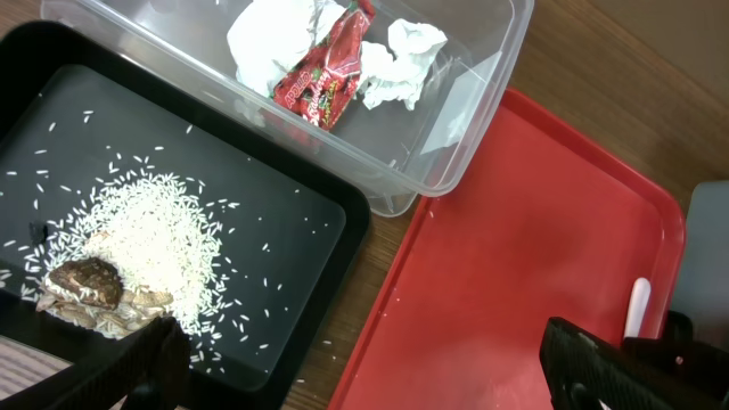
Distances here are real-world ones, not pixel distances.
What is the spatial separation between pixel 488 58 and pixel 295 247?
0.213m

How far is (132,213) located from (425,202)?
23.6cm

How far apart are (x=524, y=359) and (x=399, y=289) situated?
14.5cm

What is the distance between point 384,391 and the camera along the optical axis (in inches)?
12.26

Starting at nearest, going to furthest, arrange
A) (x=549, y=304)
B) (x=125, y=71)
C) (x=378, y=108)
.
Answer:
(x=125, y=71)
(x=378, y=108)
(x=549, y=304)

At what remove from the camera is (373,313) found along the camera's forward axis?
31.4 centimetres

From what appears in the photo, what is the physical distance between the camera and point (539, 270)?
0.365m

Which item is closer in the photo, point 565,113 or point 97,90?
point 97,90

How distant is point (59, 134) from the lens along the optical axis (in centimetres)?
26.7

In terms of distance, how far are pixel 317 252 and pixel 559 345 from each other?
0.782ft

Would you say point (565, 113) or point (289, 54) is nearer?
point (289, 54)

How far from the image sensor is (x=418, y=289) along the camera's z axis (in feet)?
1.081

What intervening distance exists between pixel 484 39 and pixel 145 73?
0.266 m

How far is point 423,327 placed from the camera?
1.072 ft

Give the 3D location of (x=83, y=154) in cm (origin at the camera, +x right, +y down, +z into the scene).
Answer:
(-20.8, -3.8, 26.9)

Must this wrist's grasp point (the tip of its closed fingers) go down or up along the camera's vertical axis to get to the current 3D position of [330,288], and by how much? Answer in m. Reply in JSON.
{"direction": "down", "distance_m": 0.032}

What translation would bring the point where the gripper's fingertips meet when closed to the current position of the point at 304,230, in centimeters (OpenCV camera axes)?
(-5.0, -1.3, 21.3)

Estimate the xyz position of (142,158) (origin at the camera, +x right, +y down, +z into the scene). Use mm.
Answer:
(-170, -36, 280)

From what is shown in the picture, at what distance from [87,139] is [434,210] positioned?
0.931 ft

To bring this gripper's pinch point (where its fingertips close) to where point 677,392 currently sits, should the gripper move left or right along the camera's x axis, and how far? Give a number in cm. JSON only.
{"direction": "right", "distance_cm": 5.1}

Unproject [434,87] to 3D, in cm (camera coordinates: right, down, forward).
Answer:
(6.5, -11.2, 34.7)

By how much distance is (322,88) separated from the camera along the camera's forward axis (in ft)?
0.984

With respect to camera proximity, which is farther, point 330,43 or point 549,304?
point 549,304

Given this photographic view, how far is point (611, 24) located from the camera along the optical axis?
431 millimetres

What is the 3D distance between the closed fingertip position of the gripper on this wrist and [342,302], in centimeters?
22.2

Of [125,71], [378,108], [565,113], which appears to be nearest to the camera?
[125,71]

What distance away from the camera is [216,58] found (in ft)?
0.986
